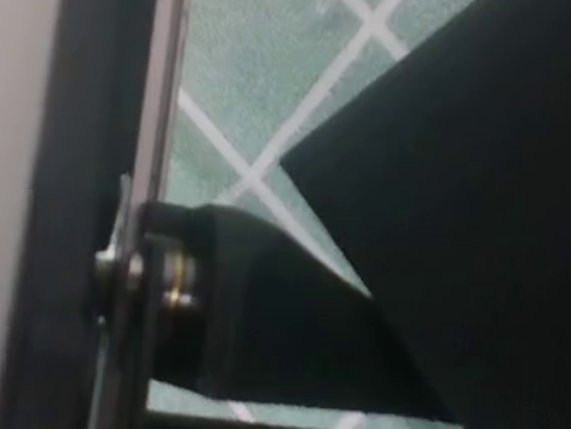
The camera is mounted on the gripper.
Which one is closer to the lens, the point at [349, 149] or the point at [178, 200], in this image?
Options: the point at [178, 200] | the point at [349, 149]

the point at [349, 149]

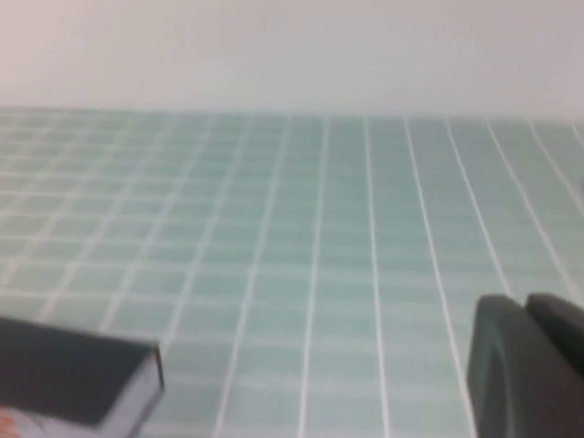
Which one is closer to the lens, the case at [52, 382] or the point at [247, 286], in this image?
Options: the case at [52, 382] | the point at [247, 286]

the case at [52, 382]

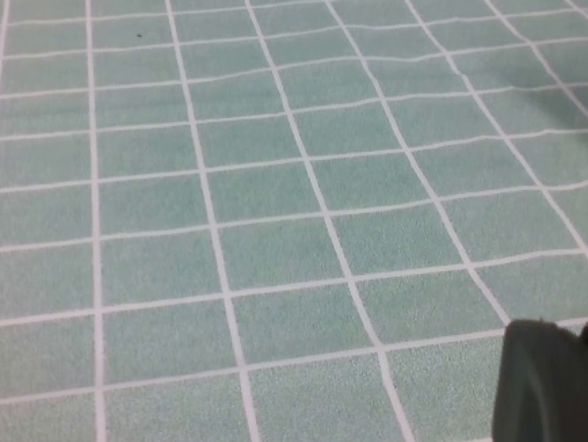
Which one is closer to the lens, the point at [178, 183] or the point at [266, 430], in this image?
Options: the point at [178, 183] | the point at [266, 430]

the point at [266, 430]

